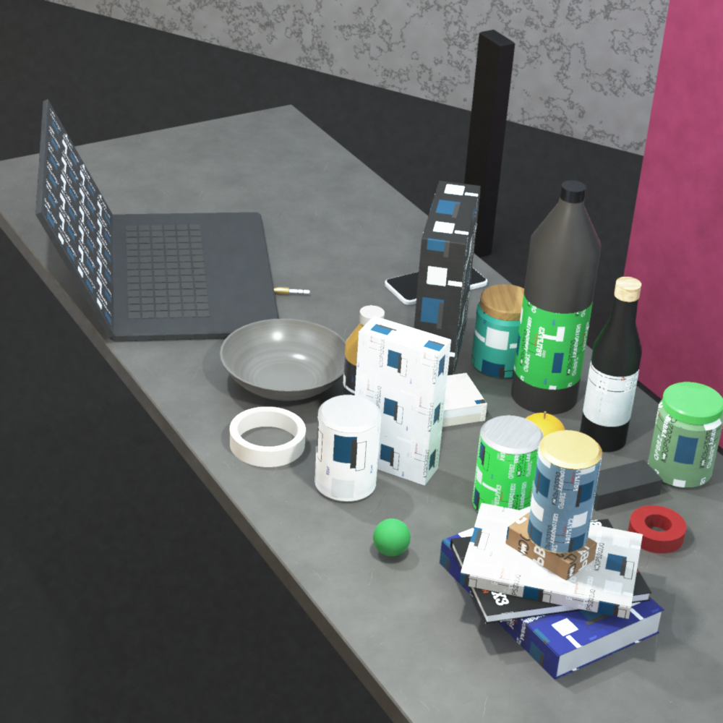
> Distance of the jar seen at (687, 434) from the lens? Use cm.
194 centimeters
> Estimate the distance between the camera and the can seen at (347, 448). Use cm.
189 centimeters
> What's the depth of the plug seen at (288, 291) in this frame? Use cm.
232 centimeters
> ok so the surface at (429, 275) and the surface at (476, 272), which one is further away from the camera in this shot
the surface at (476, 272)
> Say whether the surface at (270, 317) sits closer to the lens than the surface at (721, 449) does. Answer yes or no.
yes
